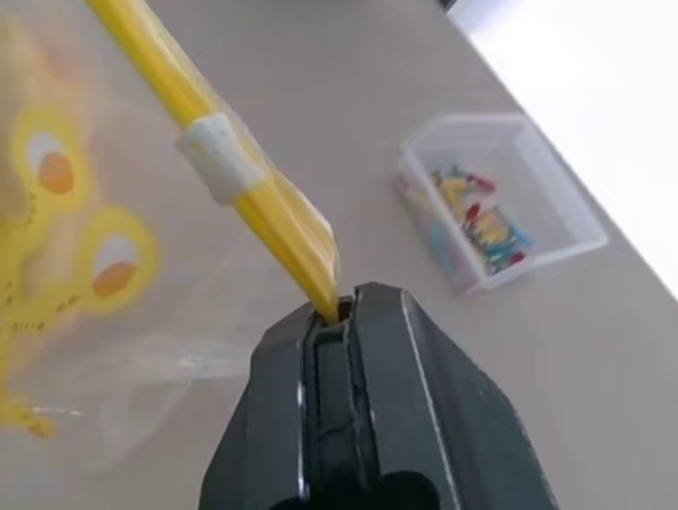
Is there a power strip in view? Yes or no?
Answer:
no
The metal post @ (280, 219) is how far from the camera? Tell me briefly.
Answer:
I'd need a view that shows the metal post, and this one doesn't.
